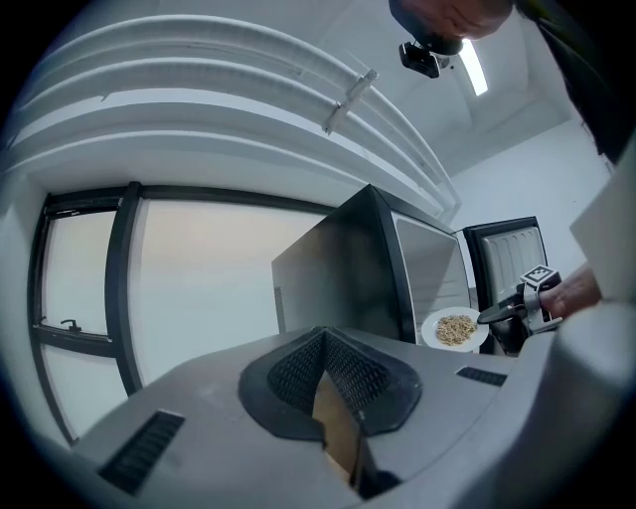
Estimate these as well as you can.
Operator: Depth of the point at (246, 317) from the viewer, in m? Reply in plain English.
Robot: In this image, the depth of the point at (246, 317) is roughly 0.737 metres.
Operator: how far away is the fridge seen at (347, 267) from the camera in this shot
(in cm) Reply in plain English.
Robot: The fridge seen at (347, 267) is at a depth of 14.8 centimetres.
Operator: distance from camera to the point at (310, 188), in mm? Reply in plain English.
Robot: The z-distance from the camera to the point at (310, 188) is 982 millimetres.
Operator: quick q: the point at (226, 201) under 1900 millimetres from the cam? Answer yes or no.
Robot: Yes
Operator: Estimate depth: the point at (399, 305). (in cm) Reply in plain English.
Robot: The point at (399, 305) has a depth from the camera of 10.4 centimetres.
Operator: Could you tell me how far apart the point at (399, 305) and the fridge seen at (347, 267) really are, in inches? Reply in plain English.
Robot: The distance from the point at (399, 305) to the fridge seen at (347, 267) is 2.4 inches.
